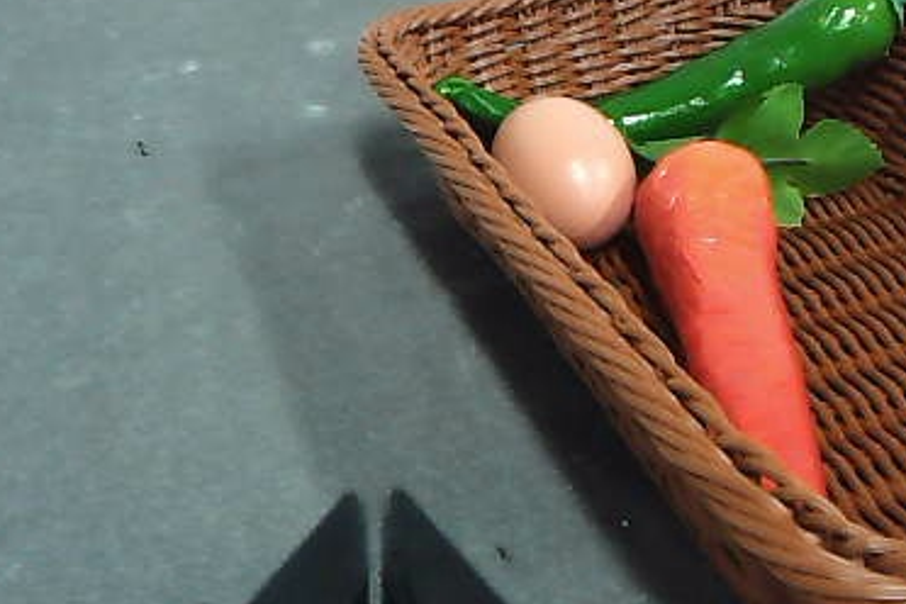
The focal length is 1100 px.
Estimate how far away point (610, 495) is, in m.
0.288
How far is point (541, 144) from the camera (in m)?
0.350
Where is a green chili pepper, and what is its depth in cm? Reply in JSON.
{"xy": [841, 25], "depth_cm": 38.4}
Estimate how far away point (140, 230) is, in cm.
41.6
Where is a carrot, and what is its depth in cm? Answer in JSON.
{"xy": [707, 230], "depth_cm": 30.6}
